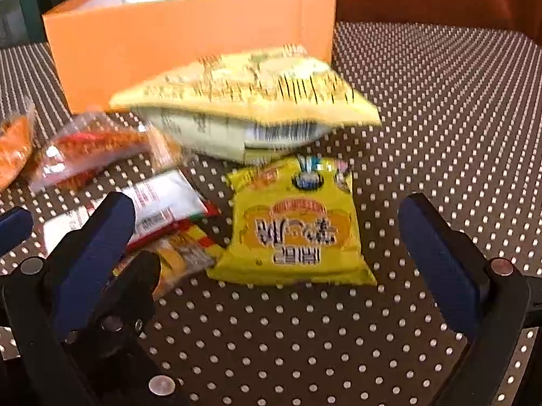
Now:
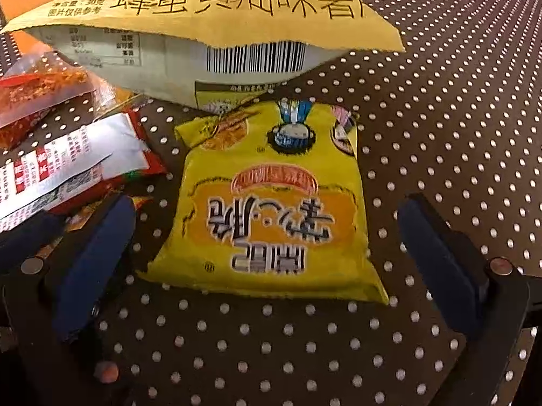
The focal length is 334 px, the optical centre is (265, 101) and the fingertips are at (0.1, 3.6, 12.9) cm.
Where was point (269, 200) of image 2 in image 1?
[295, 219]
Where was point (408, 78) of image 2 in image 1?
[392, 136]
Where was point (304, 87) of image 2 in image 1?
[313, 146]
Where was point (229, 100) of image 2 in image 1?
[266, 157]
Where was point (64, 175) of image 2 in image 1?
[138, 217]
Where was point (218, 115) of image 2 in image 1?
[257, 167]
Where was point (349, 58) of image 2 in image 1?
[346, 129]
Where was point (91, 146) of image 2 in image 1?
[157, 195]
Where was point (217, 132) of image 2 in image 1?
[257, 178]
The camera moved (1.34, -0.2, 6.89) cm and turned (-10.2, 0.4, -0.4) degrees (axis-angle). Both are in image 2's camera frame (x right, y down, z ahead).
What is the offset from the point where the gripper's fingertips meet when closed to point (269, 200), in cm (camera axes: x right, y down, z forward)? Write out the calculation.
Match in image 1: (295, 219)
Lens distortion: too large to triangulate
Depth by eye ~ 11.7 cm
Right of the camera = (x - centre x) * depth / focal length = (269 - 265) * 11.7 / 334 = 0.1 cm
Down from the camera = (y - centre y) * depth / focal length = (200 - 101) * 11.7 / 334 = 3.5 cm
Offset = (right, down, depth) - fingertips = (0.1, 3.5, 11.7) - (0.1, 3.6, 12.9) = (0.0, -0.1, -1.2) cm
Between the fingers? yes
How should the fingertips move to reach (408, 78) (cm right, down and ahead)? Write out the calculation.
Match in image 1: (392, 136)
Lens distortion: small
With the camera's turn undone = (392, 136) rotated by (10.2, -0.4, 0.4) degrees = (389, 77)
Disparity in x = 389 - 408 = -19 px
Pixels from centre = 389 - 265 = 124 px
Depth = (focal length * move right - pixels from centre * move ahead) / disparity = (334 * 1.34 - 124 * 6.89) / (-19) = (447.56 - 854.36) / (-19) = -406.8 / (-19) = 21.4 cm
Right of the camera ~ 9.8 cm
Down from the camera ~ -1.6 cm
Offset = (right, down, depth) - fingertips = (9.8, -1.6, 21.4) - (0.1, 3.6, 12.9) = (9.7, -5.2, 8.5) cm
Between the fingers? no
